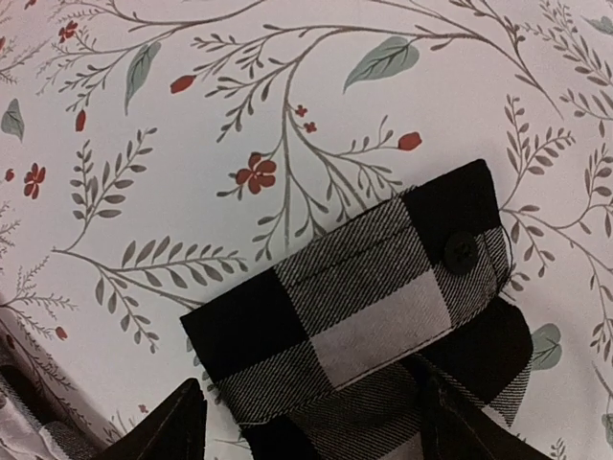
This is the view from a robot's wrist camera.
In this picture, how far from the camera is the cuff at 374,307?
3.4 in
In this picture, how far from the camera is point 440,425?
3.0 in
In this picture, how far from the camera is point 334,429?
3.5 in
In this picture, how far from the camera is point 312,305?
3.5 in
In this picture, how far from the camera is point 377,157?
4.0 in
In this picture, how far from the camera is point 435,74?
4.0 in
